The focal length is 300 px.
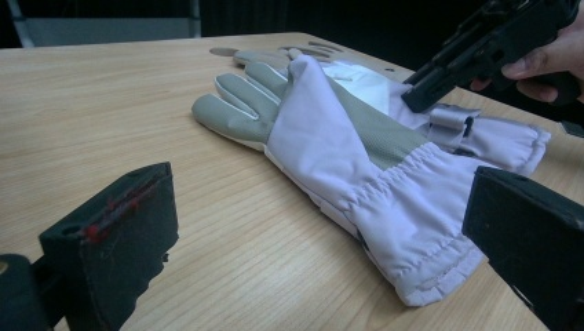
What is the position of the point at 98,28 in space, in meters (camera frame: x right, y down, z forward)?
(-0.906, -0.643, 1.387)

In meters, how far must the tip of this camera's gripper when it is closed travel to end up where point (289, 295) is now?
0.061

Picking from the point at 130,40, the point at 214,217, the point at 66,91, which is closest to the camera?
the point at 214,217

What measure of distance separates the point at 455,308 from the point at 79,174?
0.757 feet

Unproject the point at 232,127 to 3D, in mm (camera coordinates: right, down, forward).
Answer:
(-47, -30, 236)

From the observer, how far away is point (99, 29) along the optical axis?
1.391 meters

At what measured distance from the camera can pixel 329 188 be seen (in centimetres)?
17.9

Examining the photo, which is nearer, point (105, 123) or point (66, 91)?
point (105, 123)

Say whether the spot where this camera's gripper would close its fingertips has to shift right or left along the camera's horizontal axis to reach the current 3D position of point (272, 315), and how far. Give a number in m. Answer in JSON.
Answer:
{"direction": "left", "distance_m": 0.019}

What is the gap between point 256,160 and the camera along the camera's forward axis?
23.0 centimetres

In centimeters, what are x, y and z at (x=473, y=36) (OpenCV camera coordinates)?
(16.4, -11.7, 26.8)

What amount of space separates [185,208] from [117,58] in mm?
302

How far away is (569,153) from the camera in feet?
1.036

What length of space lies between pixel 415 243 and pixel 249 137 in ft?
0.454

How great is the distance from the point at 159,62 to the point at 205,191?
26.5 cm

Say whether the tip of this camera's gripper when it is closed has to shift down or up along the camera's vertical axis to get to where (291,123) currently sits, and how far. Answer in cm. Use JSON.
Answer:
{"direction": "up", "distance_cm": 3.8}

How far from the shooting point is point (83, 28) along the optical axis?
1.348 metres

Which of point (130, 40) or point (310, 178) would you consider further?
point (130, 40)

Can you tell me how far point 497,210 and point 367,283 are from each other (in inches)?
3.82

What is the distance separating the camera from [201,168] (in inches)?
8.38

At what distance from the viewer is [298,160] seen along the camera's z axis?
197mm

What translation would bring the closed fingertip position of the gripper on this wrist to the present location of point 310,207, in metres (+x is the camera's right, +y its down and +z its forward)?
(0.002, 0.020, 0.081)

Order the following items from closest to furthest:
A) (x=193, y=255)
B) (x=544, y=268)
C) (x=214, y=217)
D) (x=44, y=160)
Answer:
(x=544, y=268) < (x=193, y=255) < (x=214, y=217) < (x=44, y=160)

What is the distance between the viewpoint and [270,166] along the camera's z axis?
0.226 metres

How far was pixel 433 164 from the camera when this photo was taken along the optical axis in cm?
18.3

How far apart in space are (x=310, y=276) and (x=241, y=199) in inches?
2.67

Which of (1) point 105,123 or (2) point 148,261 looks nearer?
(2) point 148,261
